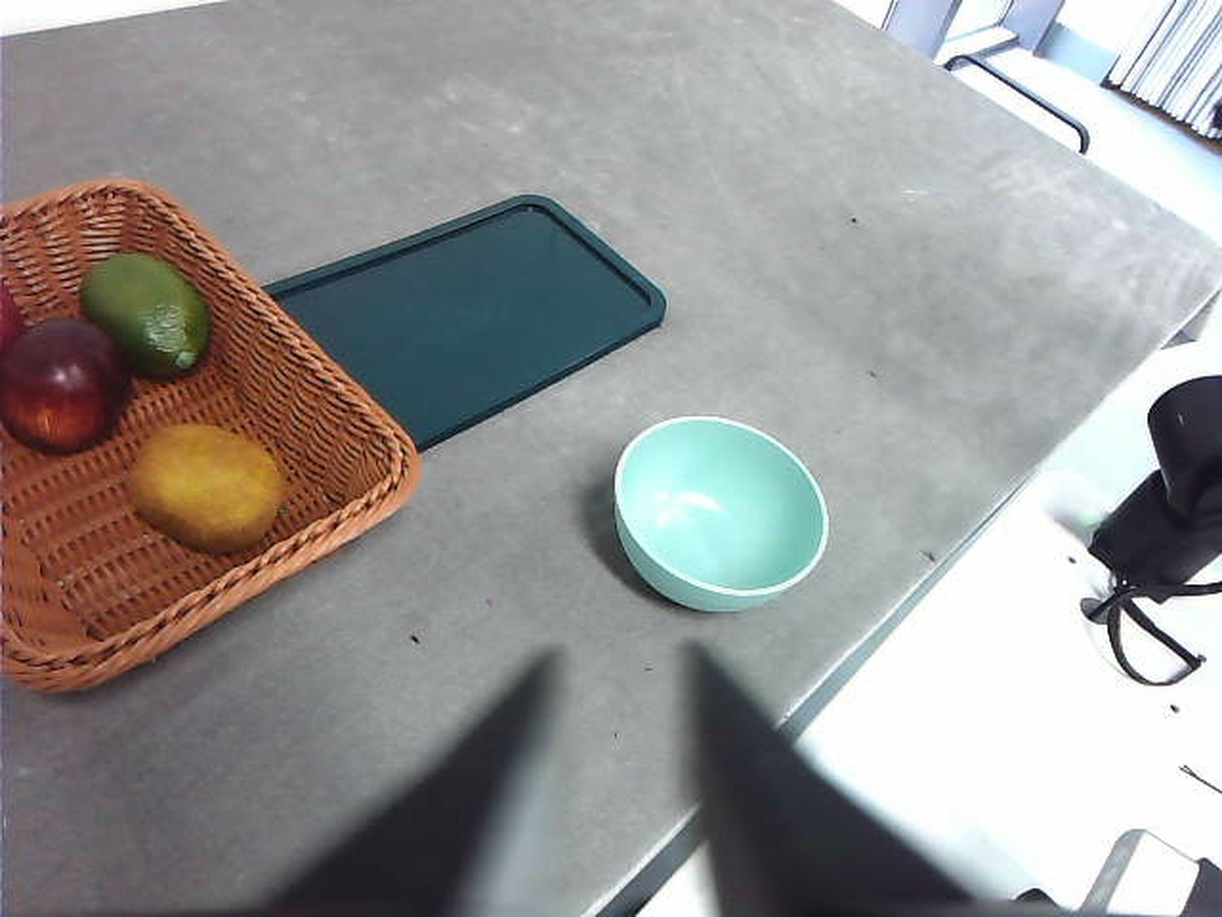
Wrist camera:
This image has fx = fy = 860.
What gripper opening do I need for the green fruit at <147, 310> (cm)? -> Approx. 5.0 centimeters.
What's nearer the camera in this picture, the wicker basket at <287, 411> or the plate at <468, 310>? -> The wicker basket.
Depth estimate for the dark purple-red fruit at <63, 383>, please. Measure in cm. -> Approx. 42.2 centimeters.
